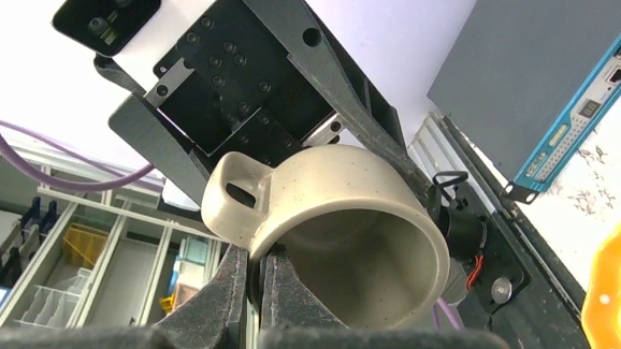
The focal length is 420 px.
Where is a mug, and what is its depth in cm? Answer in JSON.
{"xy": [364, 245], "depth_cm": 17.5}
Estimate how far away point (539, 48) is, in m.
0.474
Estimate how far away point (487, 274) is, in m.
0.513
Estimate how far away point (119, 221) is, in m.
2.728
